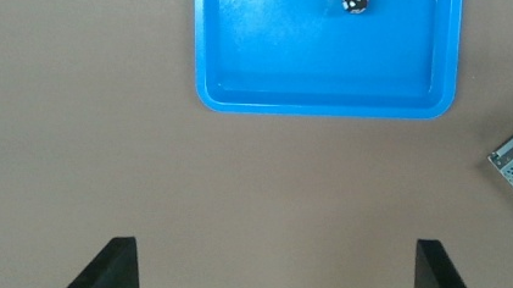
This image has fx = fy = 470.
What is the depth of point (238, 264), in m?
0.683
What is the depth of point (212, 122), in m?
0.647
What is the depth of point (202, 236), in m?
0.677
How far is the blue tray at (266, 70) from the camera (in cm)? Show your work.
Physical size ≈ 33.4 cm
Opposite edges: (195, 5), (462, 12)
Size in the image = sqrt((462 - 195)^2 + (12 - 5)^2) = 267 px
Depth = focal length * physical size / size in the image = 470 * 33.4 / 267 = 58.8 cm
